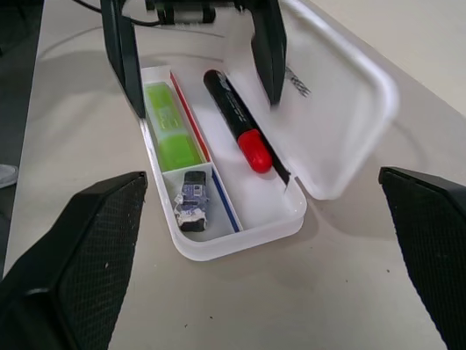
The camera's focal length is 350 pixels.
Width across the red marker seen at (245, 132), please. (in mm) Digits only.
14
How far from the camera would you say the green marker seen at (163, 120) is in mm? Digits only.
203
